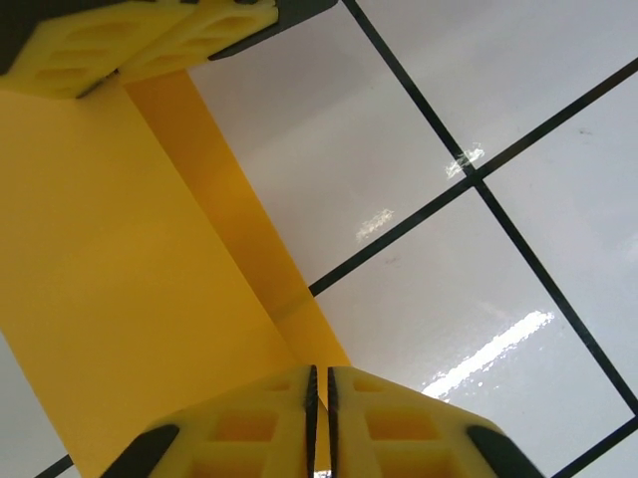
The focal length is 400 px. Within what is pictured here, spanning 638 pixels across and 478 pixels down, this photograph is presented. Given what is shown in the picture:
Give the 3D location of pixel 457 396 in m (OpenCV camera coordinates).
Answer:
(0.047, 0.053, 0.133)

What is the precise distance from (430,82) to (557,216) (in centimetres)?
6.4

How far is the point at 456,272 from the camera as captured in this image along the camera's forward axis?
5.28 inches

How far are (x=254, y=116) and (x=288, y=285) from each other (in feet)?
0.194

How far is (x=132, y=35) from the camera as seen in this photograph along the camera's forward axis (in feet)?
0.219

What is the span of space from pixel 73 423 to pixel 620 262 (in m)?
0.193

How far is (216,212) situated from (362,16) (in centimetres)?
8.5

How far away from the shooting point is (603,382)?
0.134 meters

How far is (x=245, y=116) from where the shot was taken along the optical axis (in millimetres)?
135

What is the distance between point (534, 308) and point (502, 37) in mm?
95

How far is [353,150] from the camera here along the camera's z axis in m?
0.135

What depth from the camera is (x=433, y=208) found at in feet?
0.442

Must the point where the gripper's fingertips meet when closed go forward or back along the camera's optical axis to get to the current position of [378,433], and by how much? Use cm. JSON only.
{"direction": "back", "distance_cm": 2.4}

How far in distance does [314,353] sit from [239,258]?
0.134ft

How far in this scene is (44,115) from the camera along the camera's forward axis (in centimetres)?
11.8

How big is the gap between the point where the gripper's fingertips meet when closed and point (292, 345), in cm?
4.1

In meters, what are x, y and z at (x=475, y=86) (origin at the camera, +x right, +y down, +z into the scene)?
(0.055, -0.054, 0.136)

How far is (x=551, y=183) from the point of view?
135mm

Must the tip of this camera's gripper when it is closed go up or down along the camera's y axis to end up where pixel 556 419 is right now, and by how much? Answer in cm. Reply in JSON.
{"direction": "down", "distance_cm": 2.7}

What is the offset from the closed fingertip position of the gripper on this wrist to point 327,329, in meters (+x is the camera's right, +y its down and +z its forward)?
(0.002, -0.004, 0.040)

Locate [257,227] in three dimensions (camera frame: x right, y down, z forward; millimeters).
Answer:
(-20, -5, 134)

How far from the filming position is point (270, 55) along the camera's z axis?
13.6 cm
